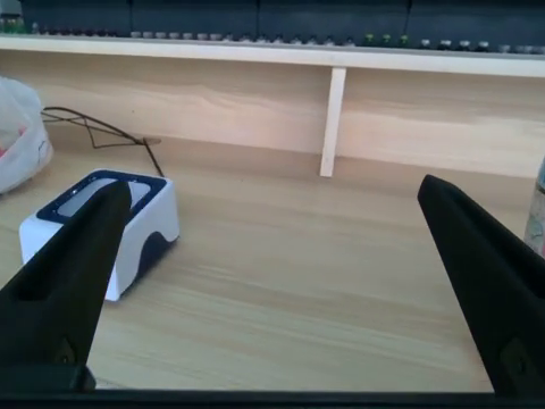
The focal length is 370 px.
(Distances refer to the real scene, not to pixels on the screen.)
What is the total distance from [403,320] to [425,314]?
0.065ft

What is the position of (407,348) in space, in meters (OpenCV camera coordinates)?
(0.089, 0.095, 0.255)

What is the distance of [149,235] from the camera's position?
0.322 m

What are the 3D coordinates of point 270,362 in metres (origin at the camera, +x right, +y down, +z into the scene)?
(-0.001, 0.100, 0.239)

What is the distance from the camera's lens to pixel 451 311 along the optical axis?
0.289 m

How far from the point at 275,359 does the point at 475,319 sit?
168 millimetres

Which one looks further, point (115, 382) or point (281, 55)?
point (281, 55)

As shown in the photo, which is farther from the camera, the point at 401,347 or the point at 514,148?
the point at 514,148

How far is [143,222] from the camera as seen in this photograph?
1.024ft

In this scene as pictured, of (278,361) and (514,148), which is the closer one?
(278,361)

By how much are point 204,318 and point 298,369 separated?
77mm

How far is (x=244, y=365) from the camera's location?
23.6 cm

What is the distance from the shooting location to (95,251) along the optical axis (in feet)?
0.293

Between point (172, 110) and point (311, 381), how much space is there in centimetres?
54.4

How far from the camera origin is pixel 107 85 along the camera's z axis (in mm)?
664

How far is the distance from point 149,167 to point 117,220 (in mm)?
472

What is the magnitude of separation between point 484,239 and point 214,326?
8.15 inches

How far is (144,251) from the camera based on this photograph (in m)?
0.318

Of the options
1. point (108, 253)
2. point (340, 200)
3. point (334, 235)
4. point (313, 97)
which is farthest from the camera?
point (313, 97)

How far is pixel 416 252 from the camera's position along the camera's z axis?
0.362 metres

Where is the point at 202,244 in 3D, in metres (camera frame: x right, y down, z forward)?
(-0.068, 0.039, 0.365)

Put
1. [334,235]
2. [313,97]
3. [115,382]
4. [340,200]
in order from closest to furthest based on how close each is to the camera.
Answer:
[115,382], [334,235], [340,200], [313,97]

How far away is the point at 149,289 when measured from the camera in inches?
11.83
